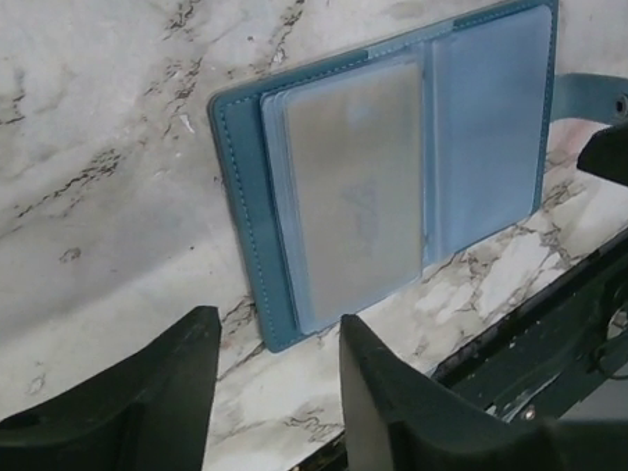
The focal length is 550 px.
Operator: Camera distance of the point at [273, 107]? A rough figure will do. Don't use digits.
Robot: Seven inches
Operator: Camera distance of the point at [430, 114]? A rough figure will do. Don't use digits.
Robot: Eight inches
Operator: Camera distance of the point at [505, 45]? A rough figure will do. Don't use digits.
Robot: Eight inches
Operator: Camera distance of the point at [430, 129]? A rough figure will do. Don't use digits.
Robot: Eight inches
Operator: Camera distance of the point at [124, 278]? A rough figure will do. Don't use digits.
Robot: Seven inches
Operator: Camera distance of the point at [2, 74]? A rough figure will do. Don't use digits.
Robot: Five inches
